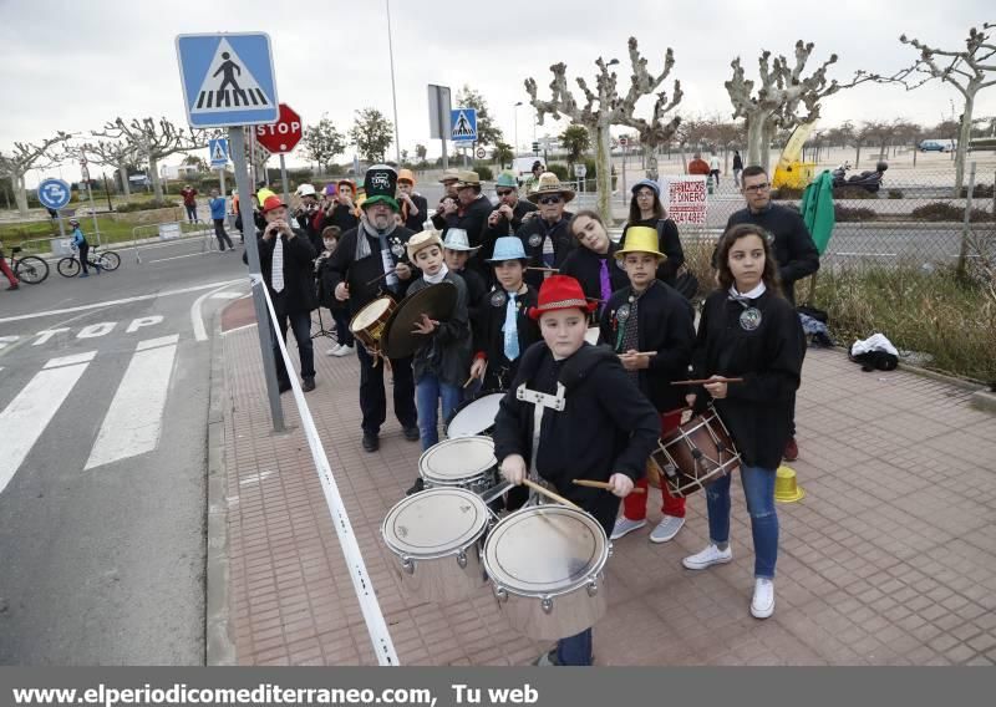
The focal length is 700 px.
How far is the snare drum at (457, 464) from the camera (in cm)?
343.9
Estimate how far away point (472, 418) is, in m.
4.14
